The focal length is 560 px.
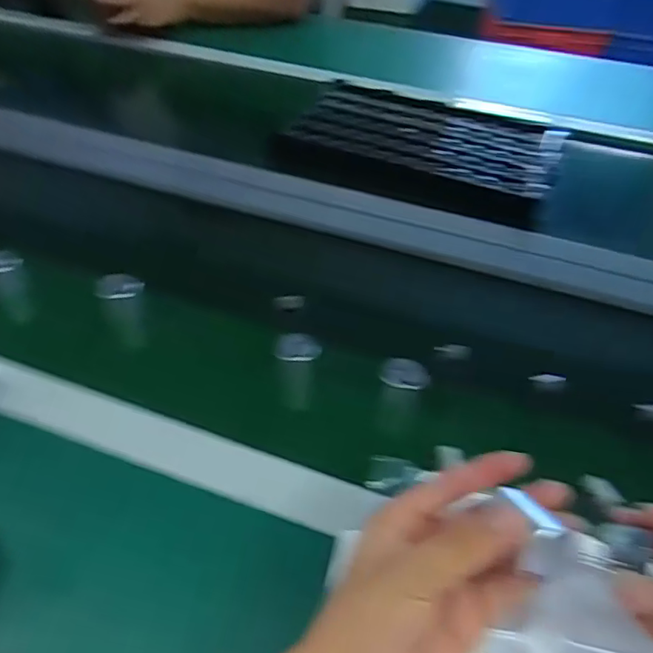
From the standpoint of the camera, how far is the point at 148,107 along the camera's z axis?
138.3 centimetres

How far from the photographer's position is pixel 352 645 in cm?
26.2

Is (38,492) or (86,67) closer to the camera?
(38,492)

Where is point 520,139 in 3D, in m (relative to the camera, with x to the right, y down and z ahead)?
(0.268, -0.259, 0.777)

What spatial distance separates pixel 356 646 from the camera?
261mm

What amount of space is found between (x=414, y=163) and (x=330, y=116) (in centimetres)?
15.7

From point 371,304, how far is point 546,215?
0.815 feet

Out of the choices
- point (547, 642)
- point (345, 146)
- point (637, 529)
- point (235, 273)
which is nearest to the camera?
point (637, 529)

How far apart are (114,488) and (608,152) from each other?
29.87 inches

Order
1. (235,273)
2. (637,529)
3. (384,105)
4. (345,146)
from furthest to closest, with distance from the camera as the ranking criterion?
1. (384,105)
2. (345,146)
3. (235,273)
4. (637,529)

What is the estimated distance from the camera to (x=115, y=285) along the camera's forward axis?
0.514 meters

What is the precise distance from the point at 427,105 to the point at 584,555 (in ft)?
2.340

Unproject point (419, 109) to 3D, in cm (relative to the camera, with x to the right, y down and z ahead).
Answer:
(13.6, -31.7, 82.2)

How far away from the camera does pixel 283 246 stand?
0.669 m

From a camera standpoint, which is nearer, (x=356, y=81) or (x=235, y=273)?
(x=235, y=273)

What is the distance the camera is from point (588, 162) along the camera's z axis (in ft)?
2.446

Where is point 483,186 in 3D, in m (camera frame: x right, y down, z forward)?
(0.196, -0.175, 0.702)

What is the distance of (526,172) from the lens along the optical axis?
71.6 centimetres

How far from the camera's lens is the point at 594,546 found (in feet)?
0.884

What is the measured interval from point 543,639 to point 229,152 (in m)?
1.454

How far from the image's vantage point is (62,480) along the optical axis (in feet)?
1.403

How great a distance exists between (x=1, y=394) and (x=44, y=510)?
0.096m
